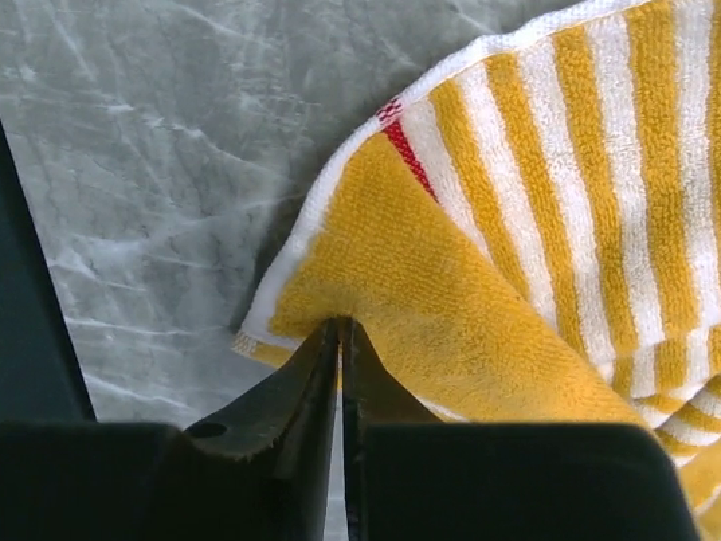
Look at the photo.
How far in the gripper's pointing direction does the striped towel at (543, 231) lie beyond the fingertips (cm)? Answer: Approx. 2.6 centimeters.
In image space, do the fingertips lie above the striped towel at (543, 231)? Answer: No.
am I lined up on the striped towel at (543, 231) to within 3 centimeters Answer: no
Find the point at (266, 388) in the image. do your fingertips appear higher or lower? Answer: Higher.
